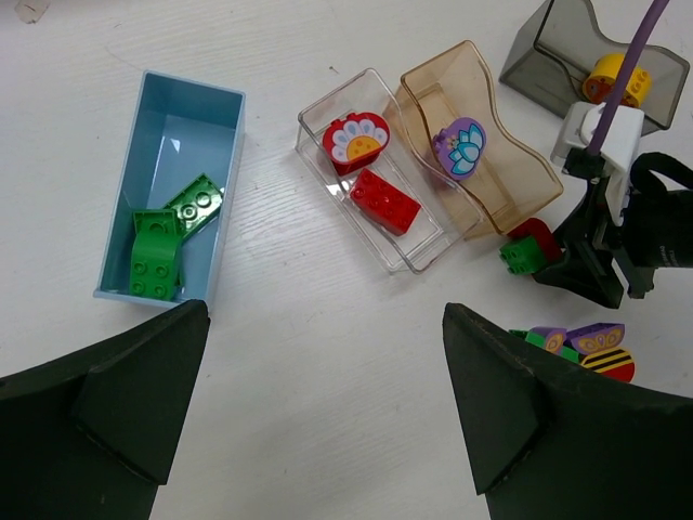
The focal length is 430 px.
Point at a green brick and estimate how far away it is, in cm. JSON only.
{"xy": [523, 257], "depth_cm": 40.1}
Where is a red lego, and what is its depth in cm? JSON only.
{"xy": [388, 206], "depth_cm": 38.6}
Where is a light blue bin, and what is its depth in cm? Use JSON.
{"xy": [186, 134], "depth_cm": 37.5}
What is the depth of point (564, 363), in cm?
9.0
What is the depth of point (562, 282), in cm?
39.0
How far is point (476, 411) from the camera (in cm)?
11.3
